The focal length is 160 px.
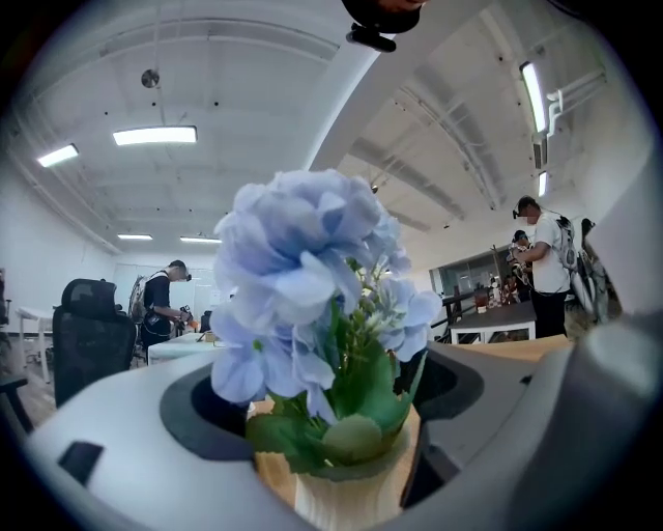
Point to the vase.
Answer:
(347, 498)

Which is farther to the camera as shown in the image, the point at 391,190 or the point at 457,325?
the point at 391,190

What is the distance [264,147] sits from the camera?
218.8cm

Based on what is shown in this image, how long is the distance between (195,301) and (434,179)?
7.129m

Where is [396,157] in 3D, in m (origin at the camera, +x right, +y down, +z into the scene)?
(1.284, -2.101, 2.503)

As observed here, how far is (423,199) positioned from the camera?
153.92 inches

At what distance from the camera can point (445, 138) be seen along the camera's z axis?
1.822 metres

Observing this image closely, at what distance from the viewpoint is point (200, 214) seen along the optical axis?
3.574 metres

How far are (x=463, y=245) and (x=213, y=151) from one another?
7.596 meters

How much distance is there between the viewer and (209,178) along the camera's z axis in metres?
2.553

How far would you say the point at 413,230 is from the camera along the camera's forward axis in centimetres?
568.0

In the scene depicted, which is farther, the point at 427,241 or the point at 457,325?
the point at 427,241

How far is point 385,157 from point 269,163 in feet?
7.205

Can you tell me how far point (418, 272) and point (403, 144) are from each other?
17.283 feet

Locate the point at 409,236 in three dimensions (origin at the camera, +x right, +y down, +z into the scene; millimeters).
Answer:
(3419, -1261, 6153)

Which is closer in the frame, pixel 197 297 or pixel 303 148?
pixel 303 148

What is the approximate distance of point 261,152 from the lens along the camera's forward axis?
89.49 inches

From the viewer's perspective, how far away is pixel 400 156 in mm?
2471
